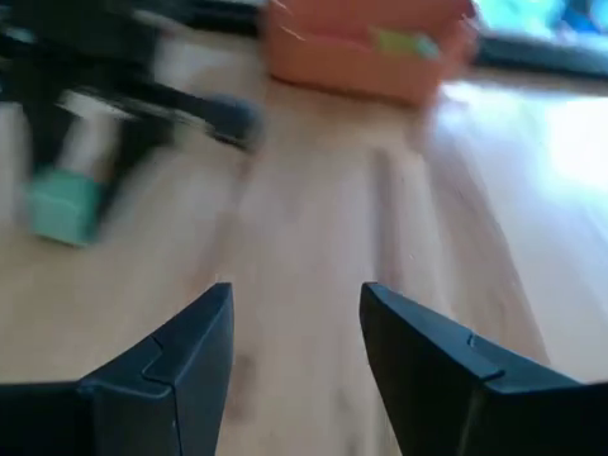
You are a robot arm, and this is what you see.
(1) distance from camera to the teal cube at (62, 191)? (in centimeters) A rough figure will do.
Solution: 22 cm
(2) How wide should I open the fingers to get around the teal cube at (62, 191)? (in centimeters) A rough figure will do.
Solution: 4 cm
